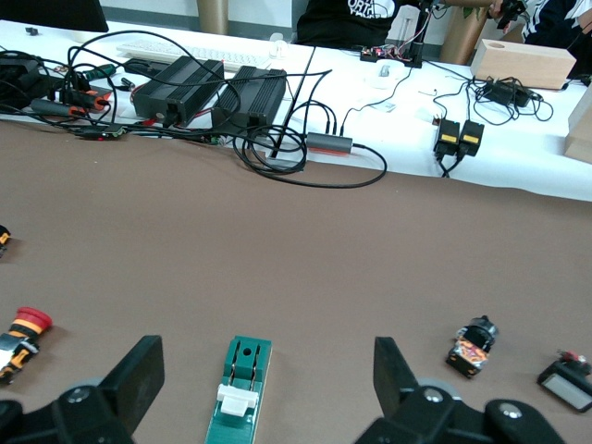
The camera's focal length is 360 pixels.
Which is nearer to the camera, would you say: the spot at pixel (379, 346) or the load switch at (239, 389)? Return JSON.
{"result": "spot at pixel (379, 346)"}
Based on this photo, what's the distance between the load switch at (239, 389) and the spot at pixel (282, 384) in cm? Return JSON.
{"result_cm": 7.4}
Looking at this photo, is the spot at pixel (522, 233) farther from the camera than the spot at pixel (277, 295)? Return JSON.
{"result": true}
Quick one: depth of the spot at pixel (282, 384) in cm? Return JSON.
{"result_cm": 40.3}
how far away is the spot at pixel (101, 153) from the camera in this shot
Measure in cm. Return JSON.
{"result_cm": 69.1}
